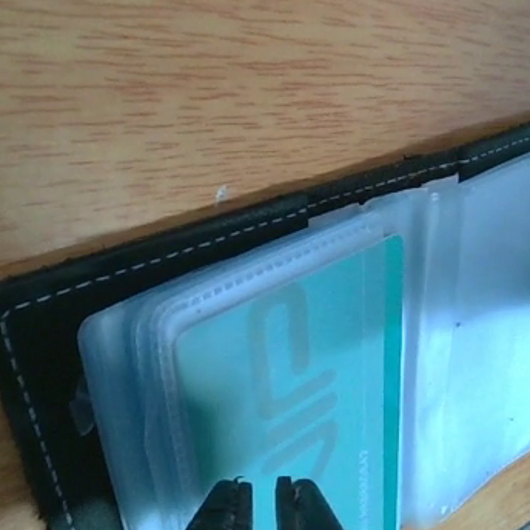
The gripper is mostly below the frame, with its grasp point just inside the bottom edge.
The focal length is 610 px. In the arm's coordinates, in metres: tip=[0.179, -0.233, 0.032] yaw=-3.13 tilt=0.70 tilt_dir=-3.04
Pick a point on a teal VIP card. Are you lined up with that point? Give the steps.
Teal VIP card: pixel (288, 376)
Where the gripper would land if lowered vertically: (222, 474)
Gap right in the picture ≈ 0.016 m
Gap up in the picture ≈ 0.013 m
Picture right, in the arm's axes = (cos(yaw), sin(yaw)) = (cos(-3.13), sin(-3.13)) = (-1.000, -0.012)
Picture up, in the arm's axes = (-sin(yaw), cos(yaw)) = (0.012, -1.000)
Move = gap right · picture right + gap up · picture up = 0.016 · (-1.000, -0.012) + 0.013 · (0.012, -1.000) = (-0.016, -0.013) m
Target = tip + move = (0.179, -0.233) + (-0.016, -0.013) = (0.163, -0.246) m
Length of the move = √((-0.016)² + (-0.013)²) = 0.021 m
Lined up (within 0.02 m)? 0.021 ≥ 0.02, so no
